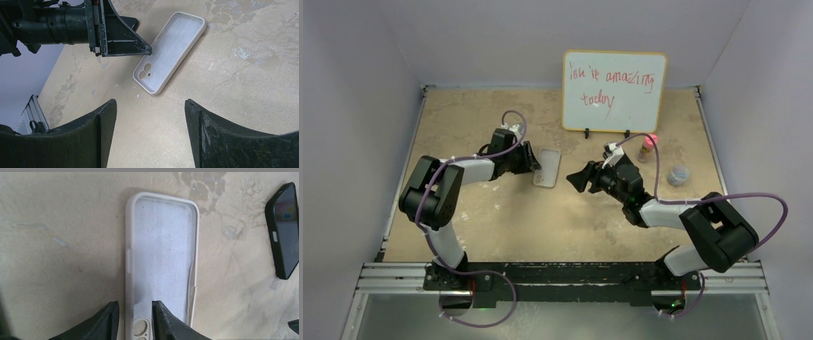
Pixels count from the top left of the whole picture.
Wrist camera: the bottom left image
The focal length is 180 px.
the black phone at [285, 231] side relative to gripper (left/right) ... right
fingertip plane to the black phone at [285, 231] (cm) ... 15.8
